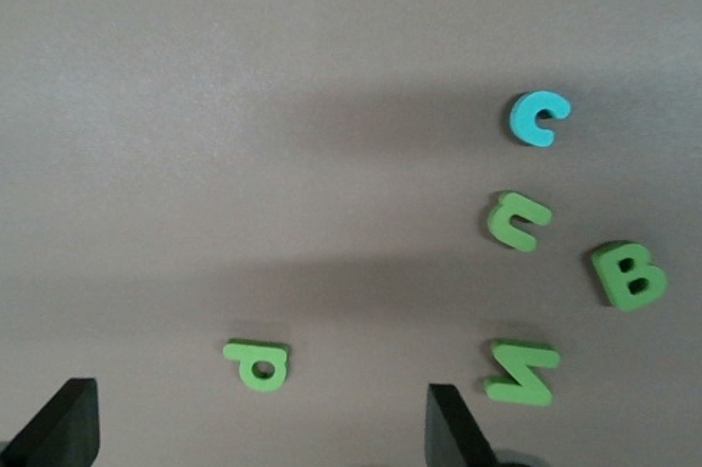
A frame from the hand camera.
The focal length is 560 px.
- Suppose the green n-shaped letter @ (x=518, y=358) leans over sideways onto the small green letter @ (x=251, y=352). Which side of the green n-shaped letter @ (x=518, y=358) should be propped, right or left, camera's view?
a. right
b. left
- b
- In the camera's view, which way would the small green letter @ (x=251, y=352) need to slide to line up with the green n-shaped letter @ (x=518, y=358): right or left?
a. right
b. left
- a
